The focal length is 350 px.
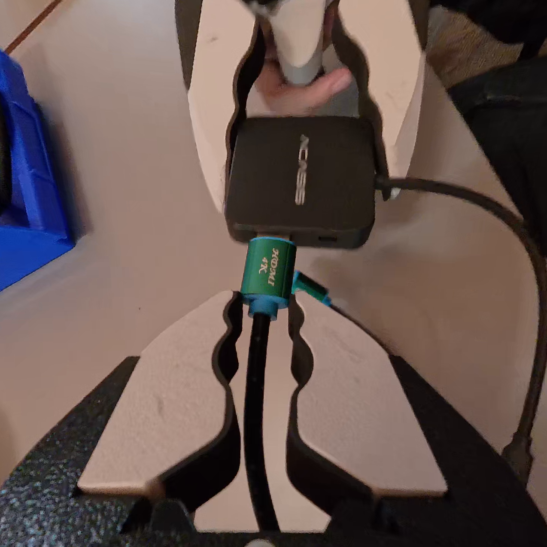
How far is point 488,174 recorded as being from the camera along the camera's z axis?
0.255 meters

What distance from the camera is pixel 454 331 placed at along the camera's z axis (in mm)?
239

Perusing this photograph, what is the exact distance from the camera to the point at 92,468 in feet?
0.193

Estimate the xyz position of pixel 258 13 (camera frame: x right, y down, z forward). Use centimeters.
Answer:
(-0.8, -12.3, 19.5)

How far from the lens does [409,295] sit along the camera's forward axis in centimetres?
25.3

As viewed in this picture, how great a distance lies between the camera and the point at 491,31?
288mm

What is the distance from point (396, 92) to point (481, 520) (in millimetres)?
154

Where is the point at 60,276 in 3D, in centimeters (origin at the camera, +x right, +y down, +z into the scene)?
(-22.3, 1.0, 35.8)

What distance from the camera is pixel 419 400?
0.254 ft

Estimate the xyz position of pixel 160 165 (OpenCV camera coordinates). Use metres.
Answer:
(-0.107, -0.094, 0.342)

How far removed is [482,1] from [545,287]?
197 mm

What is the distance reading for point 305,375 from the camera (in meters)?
0.092

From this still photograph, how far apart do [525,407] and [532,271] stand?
10.2 centimetres

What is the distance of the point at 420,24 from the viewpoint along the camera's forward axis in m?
0.159

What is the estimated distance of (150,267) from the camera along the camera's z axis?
0.326m

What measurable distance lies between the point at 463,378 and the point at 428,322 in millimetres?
45
